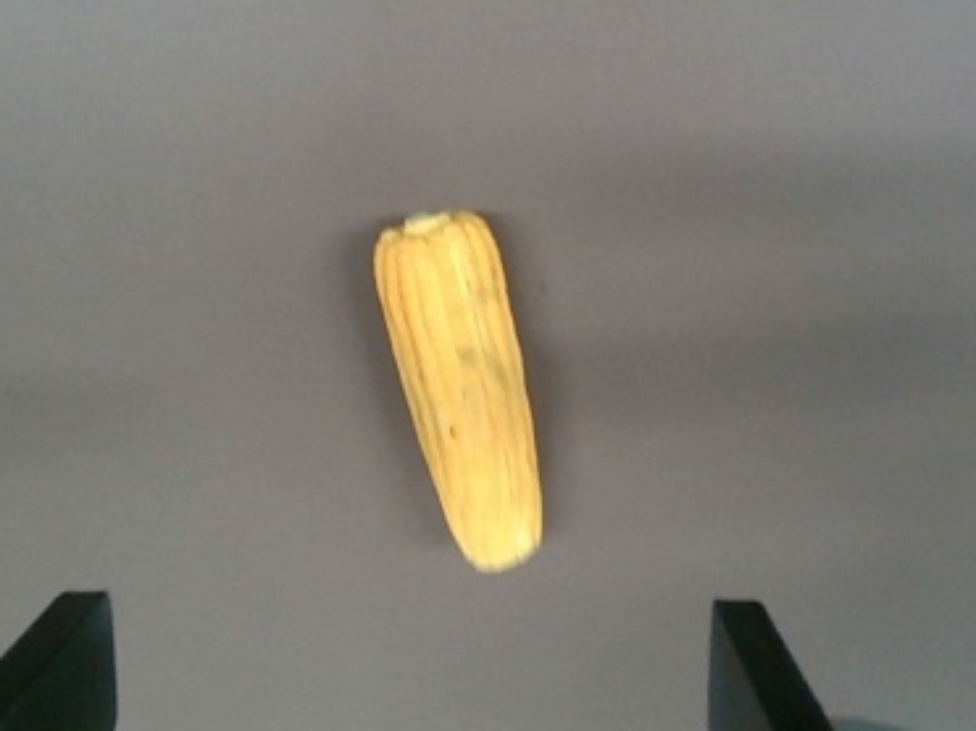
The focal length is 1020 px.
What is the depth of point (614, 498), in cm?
47.3
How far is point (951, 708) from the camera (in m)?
0.51
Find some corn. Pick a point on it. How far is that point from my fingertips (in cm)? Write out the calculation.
Where the fingertips would meet: at (421, 624), depth ≈ 16.4 cm
Corn: at (438, 264), depth ≈ 39.6 cm
Forward = object depth - fingertip depth = 39.6 - 16.4 = 23.2 cm
Right of the fingertips ≈ -0.9 cm
Down from the fingertips ≈ -5.6 cm
Distance = sqrt(forward^2 + right^2 + down^2) = sqrt(23.2^2 + (-0.9)^2 + (-5.6)^2) = 23.9 cm
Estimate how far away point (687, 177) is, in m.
0.44
